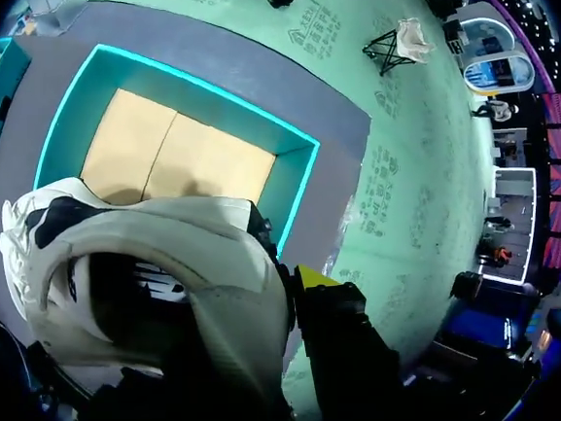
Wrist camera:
From where the picture was taken, point x=412, y=197 is about 1.89 metres away.
Of the two, point x=426, y=259 and point x=440, y=285, the farther is point x=440, y=285.
Between point x=410, y=225 and point x=283, y=165, the one more in the foreground is point x=283, y=165.
Point x=332, y=211 has a depth from the camera of 0.48 metres.
Point x=402, y=87 has a depth from the camera of 1.70 metres.
